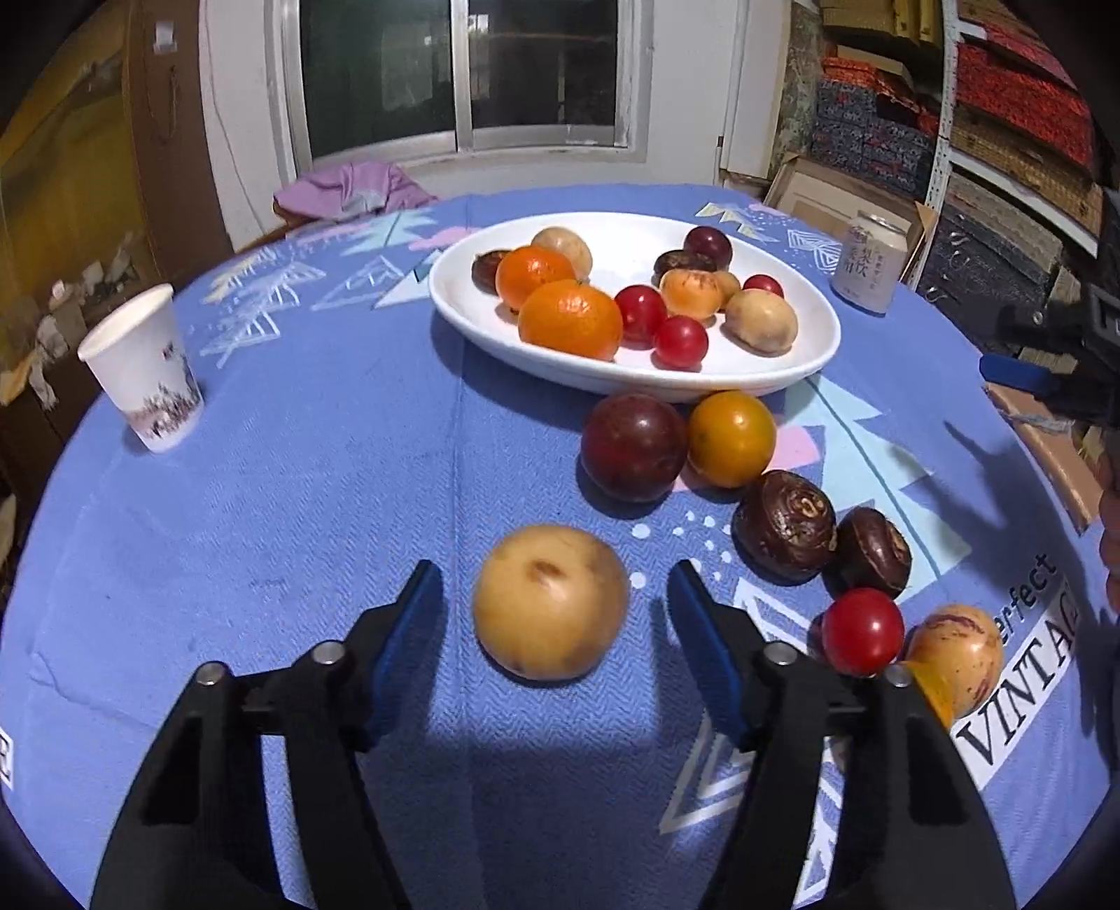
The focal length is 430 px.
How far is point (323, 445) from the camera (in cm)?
18.5
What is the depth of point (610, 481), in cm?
14.7
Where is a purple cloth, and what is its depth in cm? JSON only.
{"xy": [351, 189], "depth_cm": 80.2}
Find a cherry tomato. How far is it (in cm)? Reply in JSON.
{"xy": [863, 632], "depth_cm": 9.9}
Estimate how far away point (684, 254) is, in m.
0.272
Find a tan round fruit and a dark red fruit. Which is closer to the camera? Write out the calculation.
Tan round fruit: pixel (551, 604), depth: about 10.0 cm
Dark red fruit: pixel (634, 448), depth: about 14.3 cm
Comparison: 10.0 < 14.3
Answer: tan round fruit
